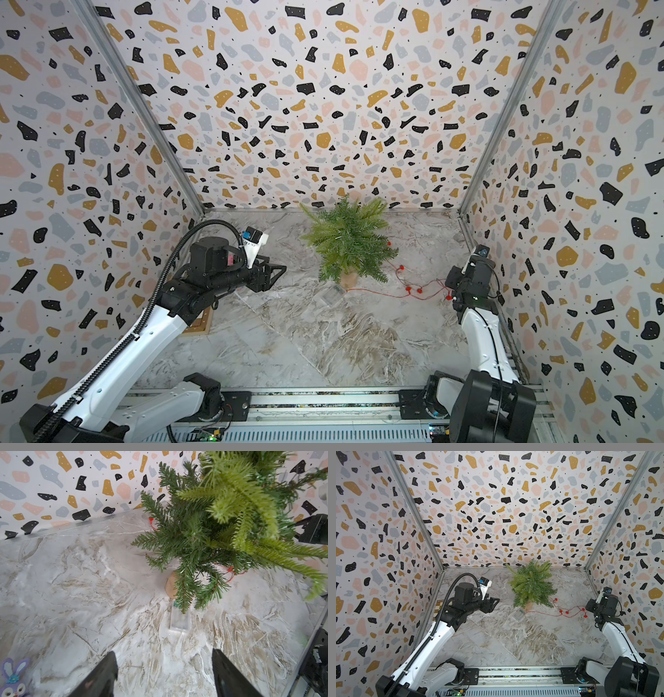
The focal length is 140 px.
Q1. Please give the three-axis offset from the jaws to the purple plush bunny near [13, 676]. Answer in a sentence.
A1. The move is 26.7 cm to the left, 16.4 cm down and 8.2 cm forward.

